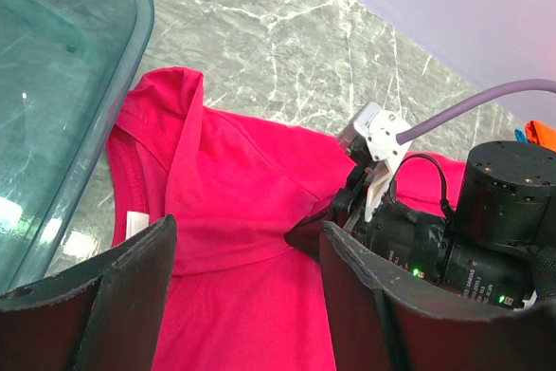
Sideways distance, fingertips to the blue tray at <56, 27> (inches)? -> About 7.5 in left, I think.
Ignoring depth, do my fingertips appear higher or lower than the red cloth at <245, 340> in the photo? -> The fingertips are higher in the photo.
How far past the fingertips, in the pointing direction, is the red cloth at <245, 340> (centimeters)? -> Roughly 2.6 cm ahead of the tips.
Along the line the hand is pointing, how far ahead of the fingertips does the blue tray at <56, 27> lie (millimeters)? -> About 248 mm, forward only.
